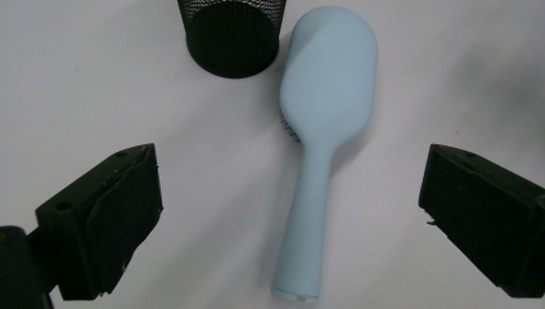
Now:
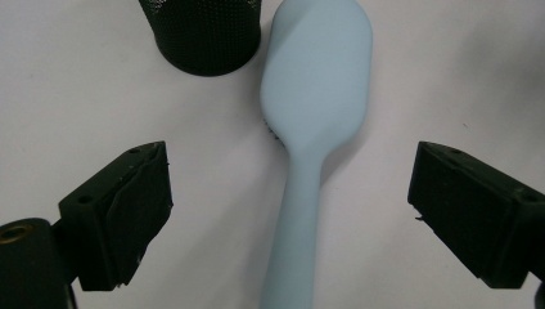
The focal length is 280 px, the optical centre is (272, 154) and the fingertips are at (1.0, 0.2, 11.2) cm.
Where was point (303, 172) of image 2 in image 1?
[315, 161]
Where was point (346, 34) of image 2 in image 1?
[356, 45]
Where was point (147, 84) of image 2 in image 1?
[177, 82]
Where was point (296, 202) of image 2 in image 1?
[309, 188]
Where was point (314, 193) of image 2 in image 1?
[324, 182]
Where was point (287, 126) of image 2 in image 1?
[303, 121]
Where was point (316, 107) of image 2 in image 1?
[329, 105]
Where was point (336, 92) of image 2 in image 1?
[346, 93]
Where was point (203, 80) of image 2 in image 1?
[227, 82]
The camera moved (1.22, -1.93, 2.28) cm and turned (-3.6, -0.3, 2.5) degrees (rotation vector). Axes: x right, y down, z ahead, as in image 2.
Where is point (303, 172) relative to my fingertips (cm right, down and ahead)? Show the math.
In image 1: (315, 161)
Lens distortion: small
Without the rotation = (315, 161) rotated by (3.6, 0.3, -2.5) degrees = (316, 141)
Disparity in y = 141 - 172 = -31 px
Pixels from centre = 141 - 154 = -13 px
Depth = (focal length · move down - pixels from centre · move ahead) / disparity = (280 · (-1.93) - (-13) · 2.28) / (-31) = (-540.4 - (-29.64)) / (-31) = -510.76 / (-31) = 16.5 cm
Right of the camera = (x - centre x) · depth / focal length = (303 - 272) · 16.5 / 280 = 1.8 cm
Down from the camera = (y - centre y) · depth / focal length = (172 - 154) · 16.5 / 280 = 1.1 cm
From the fingertips = (right, down, depth) - fingertips = (1.8, 1.1, 16.5) - (1.0, 0.2, 11.2) = (0.8, 0.9, 5.3) cm
Would closing now pinch that exact spot? no
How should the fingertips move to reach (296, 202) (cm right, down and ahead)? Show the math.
In image 1: (309, 188)
Lens distortion: small
Without the rotation = (309, 188) rotated by (3.6, 0.3, -2.5) degrees = (311, 169)
Disparity in y = 169 - 202 = -33 px
Pixels from centre = 169 - 154 = 15 px
Depth = (focal length · move down - pixels from centre · move ahead) / disparity = (280 · (-1.93) - 15 · 2.28) / (-33) = (-540.4 - 34.2) / (-33) = -574.6 / (-33) = 17.4 cm
Right of the camera = (x - centre x) · depth / focal length = (296 - 272) · 17.4 / 280 = 1.5 cm
Down from the camera = (y - centre y) · depth / focal length = (202 - 154) · 17.4 / 280 = 3.0 cm
From the fingertips = (right, down, depth) - fingertips = (1.5, 3.0, 17.4) - (1.0, 0.2, 11.2) = (0.5, 2.8, 6.2) cm
Would closing now pinch that exact spot? no
